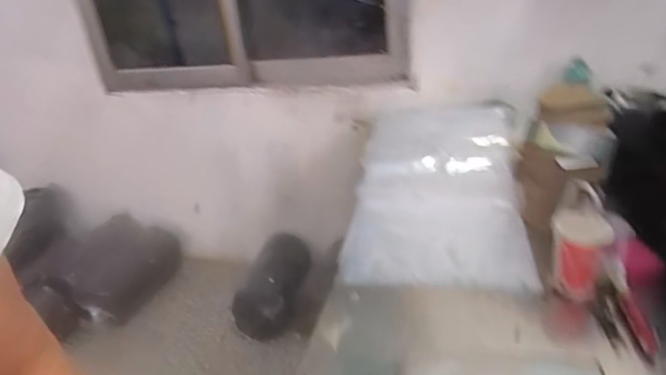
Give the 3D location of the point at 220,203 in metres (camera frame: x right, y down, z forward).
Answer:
(-0.469, 0.067, 1.947)

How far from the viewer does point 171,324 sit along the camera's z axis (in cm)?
177.2

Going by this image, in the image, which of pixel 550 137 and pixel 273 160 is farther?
pixel 273 160

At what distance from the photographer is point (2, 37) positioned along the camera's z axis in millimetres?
1728

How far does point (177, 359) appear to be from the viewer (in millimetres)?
1617

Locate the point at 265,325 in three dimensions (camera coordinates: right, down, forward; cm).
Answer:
(-23.4, 48.3, 162.5)

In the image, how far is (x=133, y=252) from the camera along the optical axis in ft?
6.562

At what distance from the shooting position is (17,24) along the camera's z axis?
5.582 ft

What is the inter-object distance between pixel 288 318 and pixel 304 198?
464 millimetres

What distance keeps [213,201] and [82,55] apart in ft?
2.409

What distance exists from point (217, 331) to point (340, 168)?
73.4 centimetres

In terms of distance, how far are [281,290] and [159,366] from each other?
490 mm

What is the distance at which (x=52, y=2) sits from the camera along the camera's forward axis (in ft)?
5.403

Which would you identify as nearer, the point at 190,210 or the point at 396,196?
the point at 396,196

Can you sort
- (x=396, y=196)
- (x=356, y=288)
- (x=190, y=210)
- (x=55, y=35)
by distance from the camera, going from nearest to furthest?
(x=356, y=288) < (x=396, y=196) < (x=55, y=35) < (x=190, y=210)

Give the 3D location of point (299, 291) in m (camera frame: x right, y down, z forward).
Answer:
(-0.115, 0.357, 1.601)

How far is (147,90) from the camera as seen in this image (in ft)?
5.904

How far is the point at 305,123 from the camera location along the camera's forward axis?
5.313 ft

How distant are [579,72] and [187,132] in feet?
4.490

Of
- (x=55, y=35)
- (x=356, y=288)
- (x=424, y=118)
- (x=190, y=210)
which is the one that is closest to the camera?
(x=356, y=288)

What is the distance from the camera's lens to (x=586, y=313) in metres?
0.760

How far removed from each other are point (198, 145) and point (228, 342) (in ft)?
2.508

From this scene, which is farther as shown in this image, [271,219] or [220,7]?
[271,219]
